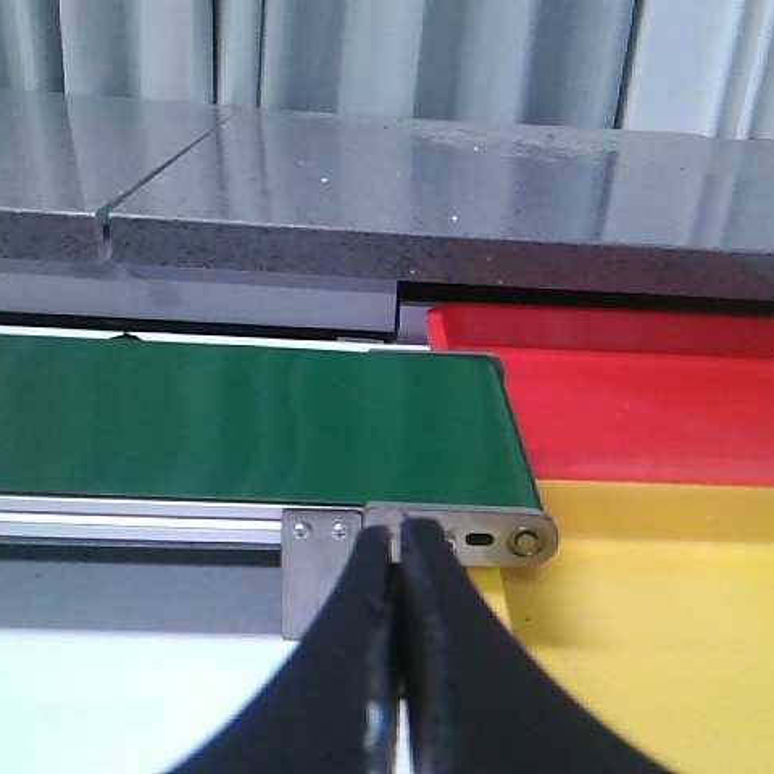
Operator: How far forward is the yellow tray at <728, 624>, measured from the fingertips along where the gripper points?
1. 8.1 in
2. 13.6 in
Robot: 1. 8.1 in
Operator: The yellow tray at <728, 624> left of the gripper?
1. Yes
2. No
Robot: 2. No
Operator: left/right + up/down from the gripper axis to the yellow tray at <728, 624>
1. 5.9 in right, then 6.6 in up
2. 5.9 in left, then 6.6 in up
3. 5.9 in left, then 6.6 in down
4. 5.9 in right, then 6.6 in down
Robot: 4. 5.9 in right, then 6.6 in down
